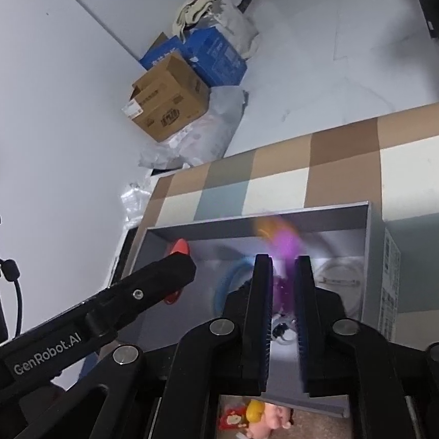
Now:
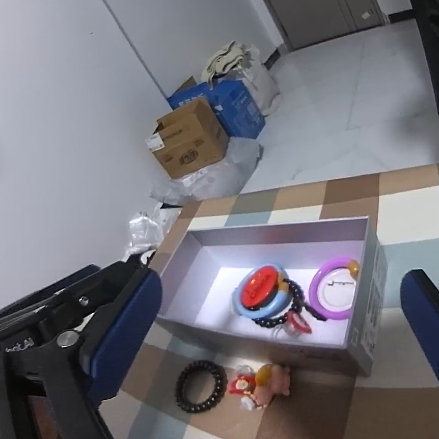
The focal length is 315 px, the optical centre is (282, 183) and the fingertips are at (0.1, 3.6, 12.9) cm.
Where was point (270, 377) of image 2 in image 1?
[264, 413]
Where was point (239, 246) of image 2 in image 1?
[211, 240]
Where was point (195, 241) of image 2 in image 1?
[159, 240]
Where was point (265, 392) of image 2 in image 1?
[261, 428]
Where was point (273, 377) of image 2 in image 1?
[267, 413]
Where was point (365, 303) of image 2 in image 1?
[375, 319]
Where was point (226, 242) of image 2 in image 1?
[196, 236]
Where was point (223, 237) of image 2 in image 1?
[191, 231]
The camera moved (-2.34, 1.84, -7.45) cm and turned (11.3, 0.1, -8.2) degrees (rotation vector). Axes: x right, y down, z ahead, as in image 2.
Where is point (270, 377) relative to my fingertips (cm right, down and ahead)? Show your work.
In image 1: (264, 413)
Lens distortion: too large to triangulate
Estimated depth: about 19.2 cm
Right of the camera: about -0.9 cm
Down from the camera: about 13.7 cm
Offset = (right, down, depth) - fingertips = (-0.9, 13.7, 19.2) - (0.1, 3.6, 12.9) = (-1.0, 10.1, 6.3) cm
If I closed now, would that point be between the fingertips? no
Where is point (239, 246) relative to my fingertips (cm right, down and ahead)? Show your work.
In image 1: (211, 240)
Lens distortion: small
Without the rotation = (211, 240) rotated by (-11.3, -0.1, 8.2) degrees = (194, 296)
Disparity in y = 296 - 246 = 50 px
Pixels from centre = 296 - 183 = 113 px
Depth = (focal length * move down - pixels from centre * move ahead) / disparity = (315 * 1.84 - 113 * (-7.45)) / 50 = (579.6 - (-841.85)) / 50 = 1421.45 / 50 = 28.4 cm
Right of the camera: about -4.0 cm
Down from the camera: about 5.8 cm
Offset = (right, down, depth) - fingertips = (-4.0, 5.8, 28.4) - (0.1, 3.6, 12.9) = (-4.1, 2.2, 15.5) cm
If I closed now, would that point be between the fingertips? no
